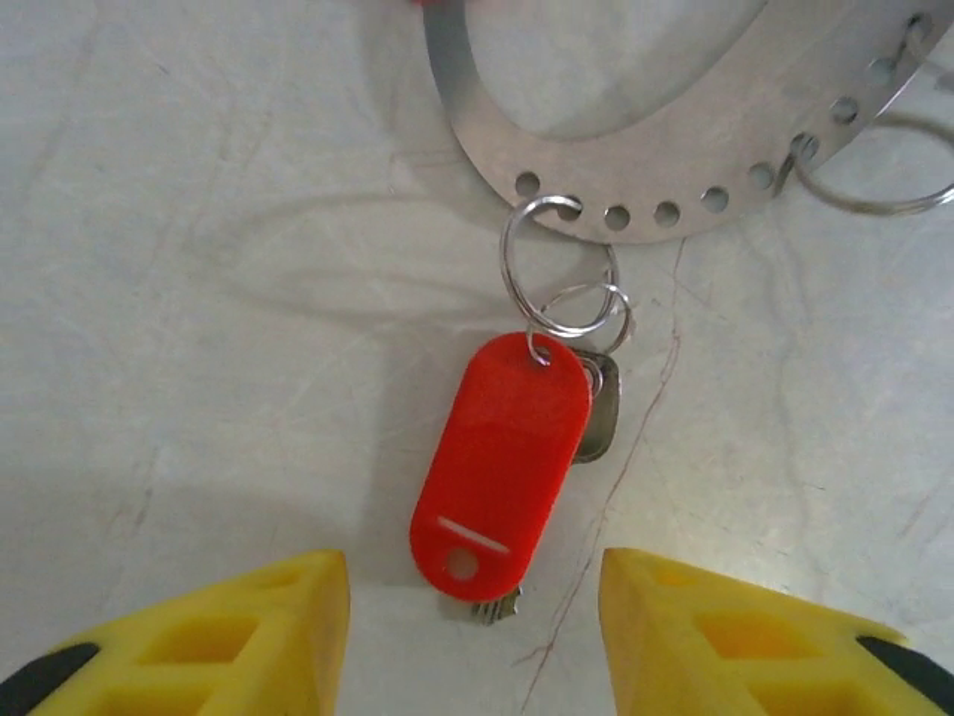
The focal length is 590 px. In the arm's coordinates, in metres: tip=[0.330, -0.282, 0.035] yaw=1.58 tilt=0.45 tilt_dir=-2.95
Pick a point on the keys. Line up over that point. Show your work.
Keys: at (495, 464)
Where the gripper would land: (476, 565)
Gap right in the picture ≈ 0.003 m
Gap up in the picture ≈ 0.018 m
Picture right, in the arm's axes = (cos(yaw), sin(yaw)) = (cos(1.58), sin(1.58)) = (-0.009, 1.000)
Picture up, in the arm's axes = (-sin(yaw), cos(yaw)) = (-1.000, -0.009)
Move = gap right × picture right + gap up × picture up = 0.003 × (-0.009, 1.000) + 0.018 × (-1.000, -0.009) = (-0.018, 0.003) m
Goal = tip + move = (0.330, -0.282) + (-0.018, 0.003) = (0.312, -0.279) m
Distance to move = √((-0.018)² + 0.003²) = 0.018 m
Lined up before moving (within 0.02 m)? 0.018 < 0.02, so yes
